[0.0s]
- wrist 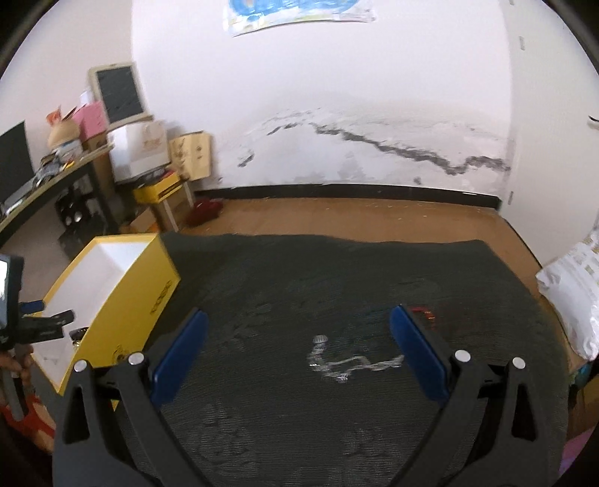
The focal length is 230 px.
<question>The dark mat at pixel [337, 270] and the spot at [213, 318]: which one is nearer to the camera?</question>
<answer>The spot at [213, 318].</answer>
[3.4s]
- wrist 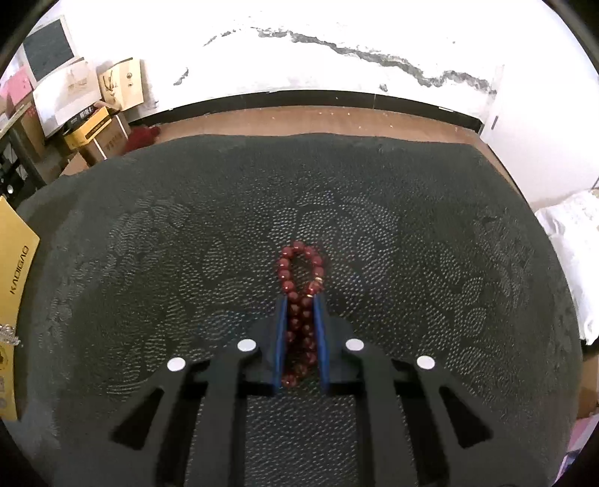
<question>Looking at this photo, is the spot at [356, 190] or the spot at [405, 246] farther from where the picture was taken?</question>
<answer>The spot at [356, 190].</answer>
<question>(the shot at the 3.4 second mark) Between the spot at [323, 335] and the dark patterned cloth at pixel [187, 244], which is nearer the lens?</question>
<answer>The spot at [323, 335].</answer>
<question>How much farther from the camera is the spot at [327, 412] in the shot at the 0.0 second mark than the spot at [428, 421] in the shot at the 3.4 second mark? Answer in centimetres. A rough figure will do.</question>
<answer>16 centimeters.</answer>
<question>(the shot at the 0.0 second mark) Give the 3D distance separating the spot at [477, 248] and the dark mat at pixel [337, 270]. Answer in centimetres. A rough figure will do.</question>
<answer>33 centimeters.</answer>
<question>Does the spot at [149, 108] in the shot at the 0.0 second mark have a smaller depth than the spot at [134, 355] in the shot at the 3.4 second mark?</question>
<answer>No.</answer>
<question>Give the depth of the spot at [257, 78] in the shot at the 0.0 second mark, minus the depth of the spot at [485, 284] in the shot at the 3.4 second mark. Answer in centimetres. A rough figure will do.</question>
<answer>104 centimeters.</answer>
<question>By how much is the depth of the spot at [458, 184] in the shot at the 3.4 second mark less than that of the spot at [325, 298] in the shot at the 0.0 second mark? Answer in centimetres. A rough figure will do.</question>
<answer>16 centimeters.</answer>
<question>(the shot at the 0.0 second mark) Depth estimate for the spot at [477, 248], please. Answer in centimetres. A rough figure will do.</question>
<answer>39 centimeters.</answer>
